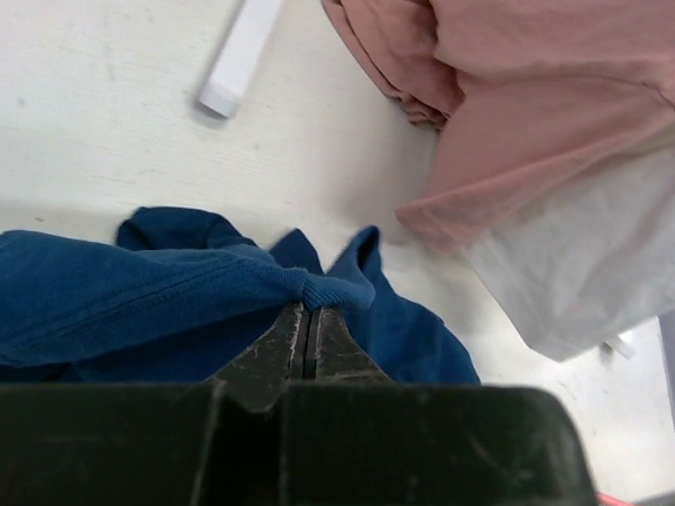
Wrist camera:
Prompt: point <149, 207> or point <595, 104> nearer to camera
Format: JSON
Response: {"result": "point <595, 104>"}

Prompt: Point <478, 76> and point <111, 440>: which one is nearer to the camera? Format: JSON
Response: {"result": "point <111, 440>"}

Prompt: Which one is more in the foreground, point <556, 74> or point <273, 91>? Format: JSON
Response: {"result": "point <556, 74>"}

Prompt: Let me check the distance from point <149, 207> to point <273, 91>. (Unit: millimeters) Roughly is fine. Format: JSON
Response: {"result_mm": 154}

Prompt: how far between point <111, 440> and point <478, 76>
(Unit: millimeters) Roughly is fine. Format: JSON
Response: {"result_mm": 418}

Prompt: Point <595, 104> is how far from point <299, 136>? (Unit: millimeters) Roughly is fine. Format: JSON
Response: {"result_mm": 232}

